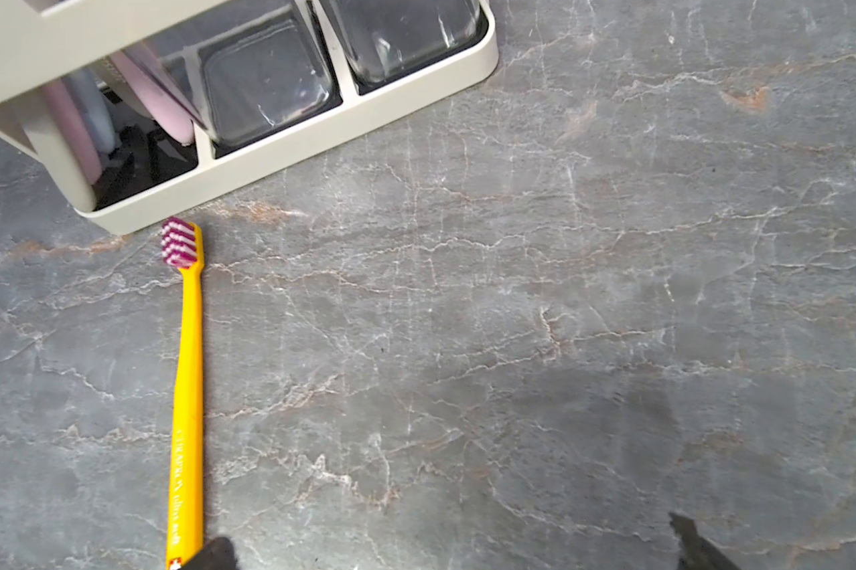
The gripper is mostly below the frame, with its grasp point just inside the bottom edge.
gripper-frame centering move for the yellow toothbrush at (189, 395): Left by 11.9 cm and down by 3.3 cm.
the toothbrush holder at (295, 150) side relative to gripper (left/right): Left.
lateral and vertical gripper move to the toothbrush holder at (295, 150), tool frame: Left by 8.2 cm and up by 5.4 cm.
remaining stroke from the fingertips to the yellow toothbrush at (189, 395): 10.1 cm.
